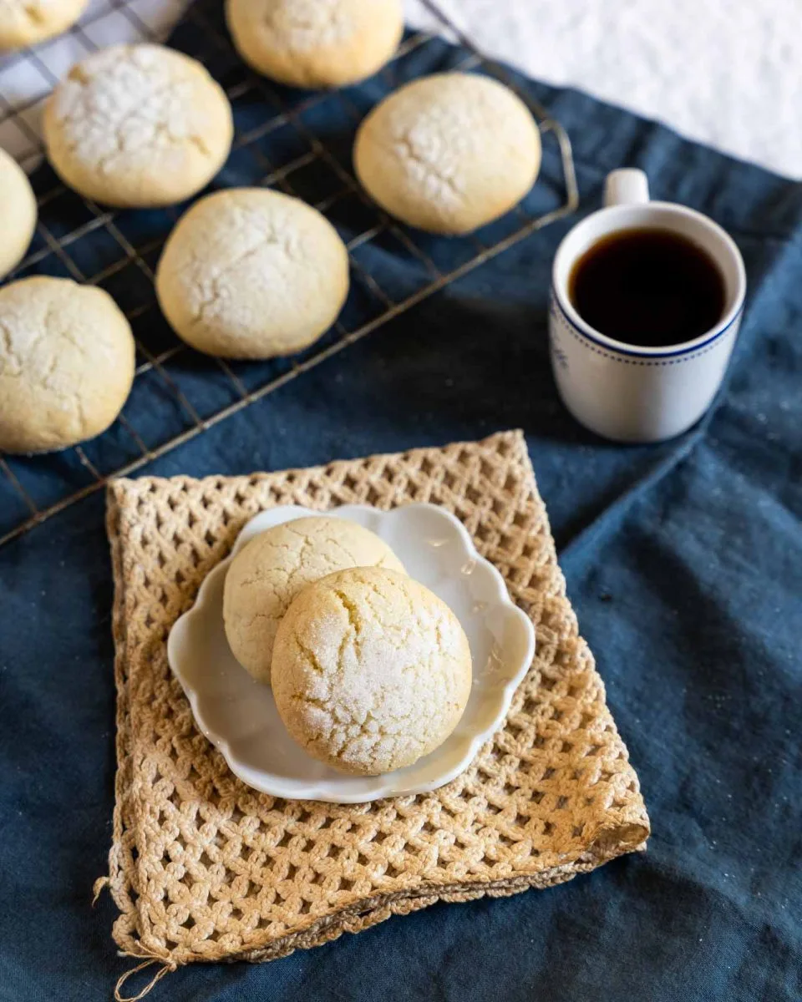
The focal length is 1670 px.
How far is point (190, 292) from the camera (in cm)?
62.1
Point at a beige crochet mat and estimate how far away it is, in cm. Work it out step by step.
Pixel: (375, 848)
Edges: (119, 805), (591, 660)
Span in the image = √((591 − 119)² + (805 − 660)²) = 494 px
Actual span ≈ 16.1 cm
Distance from the camera = focal length × actual span ÷ span in the image = 1670 × 16.1 ÷ 494 = 54.4 cm
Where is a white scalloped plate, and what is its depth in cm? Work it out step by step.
Pixel: (255, 702)
Edges: (197, 721), (516, 606)
Span in the image = √((516 − 197)² + (721 − 606)²) = 339 px
Actual span ≈ 11.3 cm
Distance from the camera = focal length × actual span ÷ span in the image = 1670 × 11.3 ÷ 339 = 55.7 cm
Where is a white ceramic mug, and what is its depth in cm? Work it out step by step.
Pixel: (636, 370)
Edges: (633, 440), (643, 174)
Span in the image = √((643 − 633)² + (440 − 174)²) = 266 px
Actual span ≈ 9.5 cm
Distance from the camera = focal length × actual span ÷ span in the image = 1670 × 9.5 ÷ 266 = 59.6 cm
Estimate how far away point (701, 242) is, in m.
0.59
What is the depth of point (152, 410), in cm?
63.8
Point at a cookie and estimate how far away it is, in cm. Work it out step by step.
Pixel: (369, 670)
Edges: (347, 571), (391, 770)
Span in the image = √((391 − 347)² + (770 − 571)²) = 204 px
Actual span ≈ 6.4 cm
Distance from the camera = focal length × actual span ÷ span in the image = 1670 × 6.4 ÷ 204 = 52.4 cm
